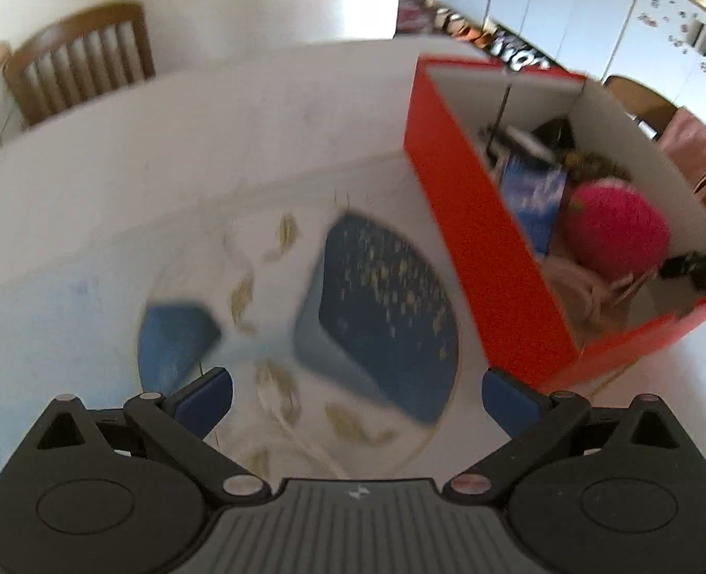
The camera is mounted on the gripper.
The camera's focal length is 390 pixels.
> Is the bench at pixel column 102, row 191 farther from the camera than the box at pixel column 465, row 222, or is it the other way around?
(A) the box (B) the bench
B
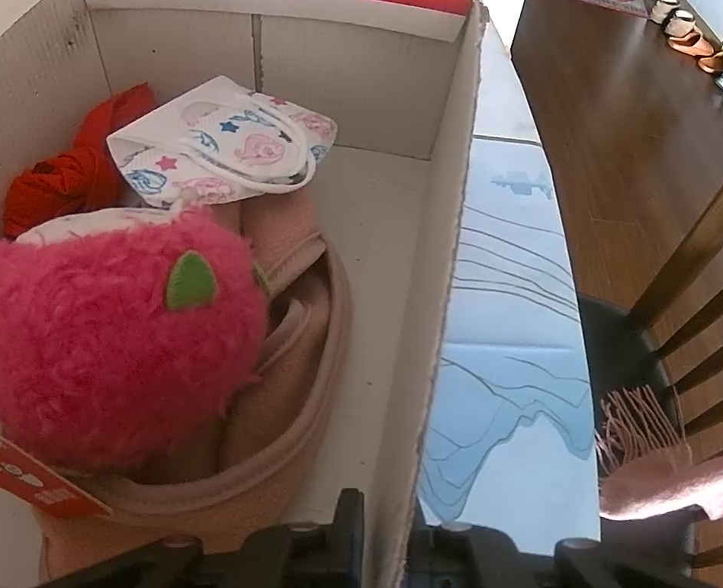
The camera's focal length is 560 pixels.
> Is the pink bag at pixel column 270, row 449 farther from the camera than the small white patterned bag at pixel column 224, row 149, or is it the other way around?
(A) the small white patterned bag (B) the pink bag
A
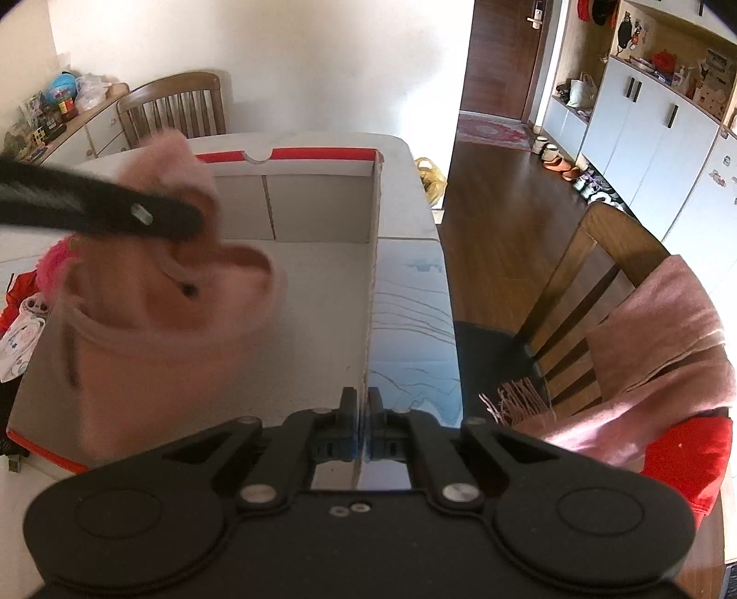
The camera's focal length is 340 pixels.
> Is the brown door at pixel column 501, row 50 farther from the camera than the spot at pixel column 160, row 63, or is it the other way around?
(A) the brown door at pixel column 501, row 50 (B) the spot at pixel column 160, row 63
A
